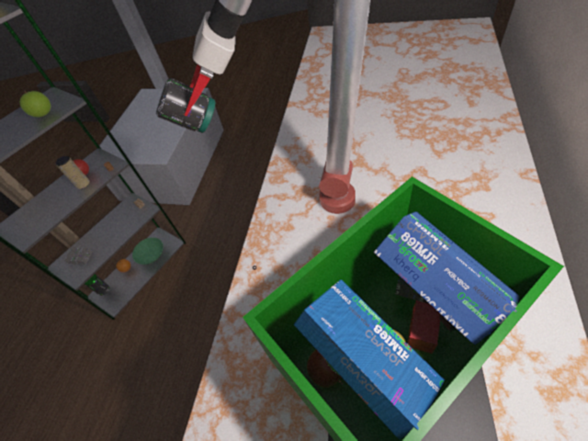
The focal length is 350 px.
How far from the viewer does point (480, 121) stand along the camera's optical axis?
1.01 meters

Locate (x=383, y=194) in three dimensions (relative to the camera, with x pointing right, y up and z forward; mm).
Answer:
(228, 67, 896)

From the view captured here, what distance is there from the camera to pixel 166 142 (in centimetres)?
194.9

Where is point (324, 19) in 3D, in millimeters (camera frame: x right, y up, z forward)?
(128, 834, 1463)

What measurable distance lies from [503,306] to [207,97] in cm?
66.4

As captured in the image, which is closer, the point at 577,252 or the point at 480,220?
the point at 480,220

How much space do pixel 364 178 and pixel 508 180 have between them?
349mm

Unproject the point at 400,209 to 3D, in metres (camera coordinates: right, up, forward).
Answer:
(0.195, 0.021, 0.648)

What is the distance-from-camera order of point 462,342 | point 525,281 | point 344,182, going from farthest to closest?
point 344,182, point 462,342, point 525,281

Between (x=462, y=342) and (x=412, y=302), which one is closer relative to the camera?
(x=462, y=342)

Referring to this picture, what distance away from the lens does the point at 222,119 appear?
258.2 centimetres

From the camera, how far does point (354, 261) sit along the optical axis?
25.36 inches

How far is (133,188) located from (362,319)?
1.93 meters

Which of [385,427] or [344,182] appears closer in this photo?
[385,427]

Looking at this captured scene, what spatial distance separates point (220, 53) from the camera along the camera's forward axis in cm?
62.6

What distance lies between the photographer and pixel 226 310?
0.76 metres

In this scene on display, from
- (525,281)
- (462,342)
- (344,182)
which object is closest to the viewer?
(525,281)

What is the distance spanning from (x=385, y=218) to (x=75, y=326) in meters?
1.73

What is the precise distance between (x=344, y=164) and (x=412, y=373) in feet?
1.48

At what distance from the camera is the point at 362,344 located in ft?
1.48

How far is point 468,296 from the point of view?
0.49m

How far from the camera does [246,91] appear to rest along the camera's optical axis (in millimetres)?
2766

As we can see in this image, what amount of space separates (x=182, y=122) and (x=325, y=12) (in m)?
1.01
